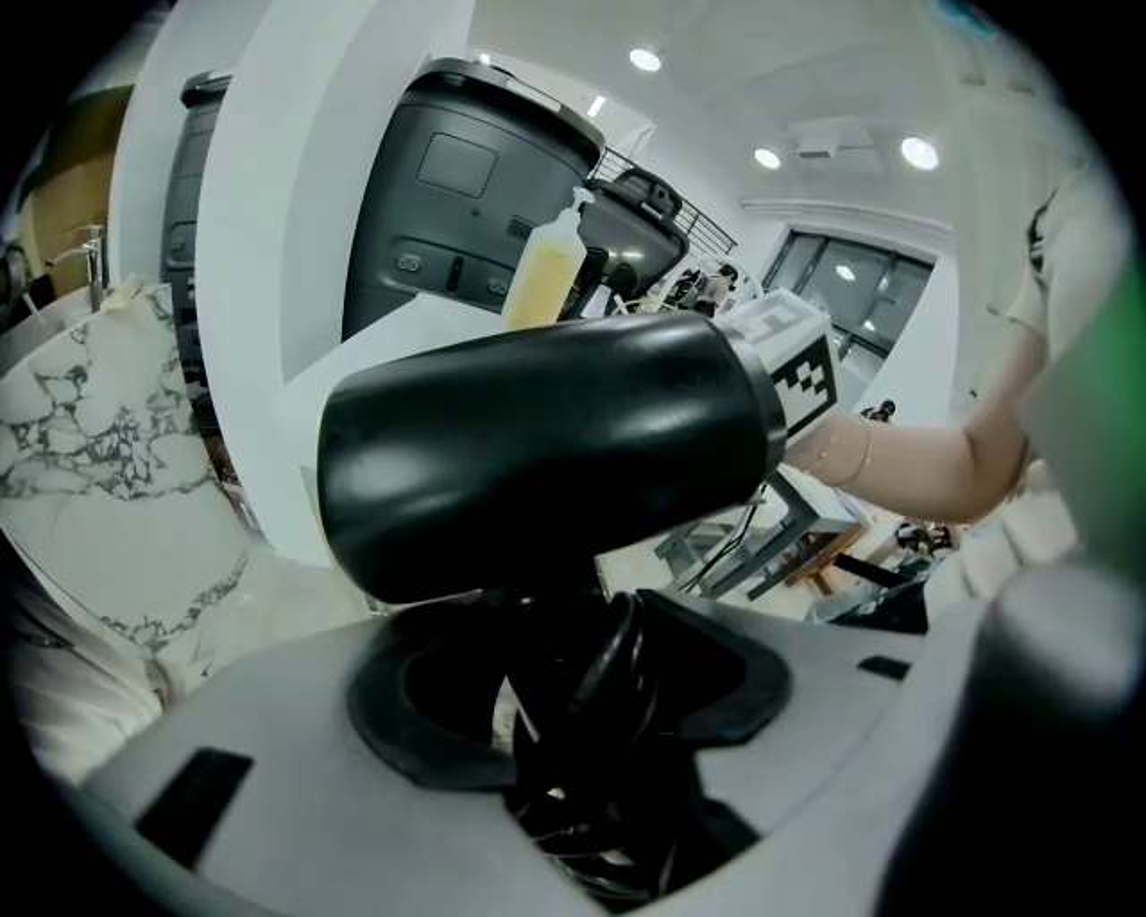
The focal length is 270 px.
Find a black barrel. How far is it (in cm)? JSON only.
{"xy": [536, 448], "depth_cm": 6.0}
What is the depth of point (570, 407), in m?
0.061
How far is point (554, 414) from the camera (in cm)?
6.0
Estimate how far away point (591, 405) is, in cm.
6.1
